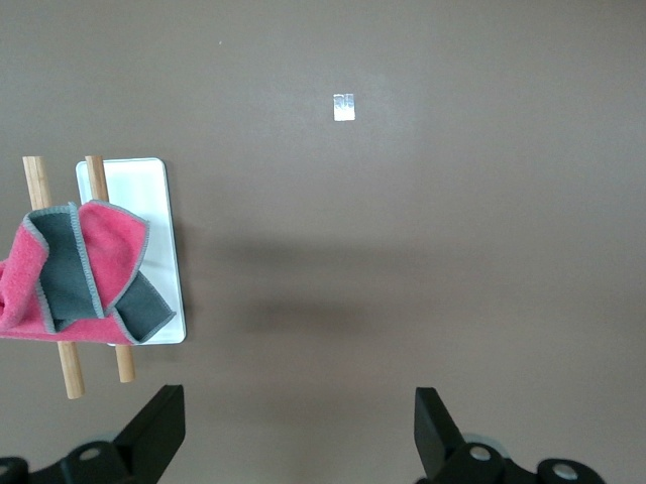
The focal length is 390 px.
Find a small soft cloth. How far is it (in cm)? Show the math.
Position in the image: (73, 282)
Edges: (87, 203), (87, 340)
Span in pixels = 340 - 203 = 137 px
True span ≈ 13.4 cm
Distance = focal length · true span / span in pixels = 390 · 13.4 / 137 = 38.1 cm
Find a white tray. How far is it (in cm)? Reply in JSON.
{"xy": [137, 187], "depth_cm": 48.3}
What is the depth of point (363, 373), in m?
0.537
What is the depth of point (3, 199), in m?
0.487
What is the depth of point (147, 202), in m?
0.487
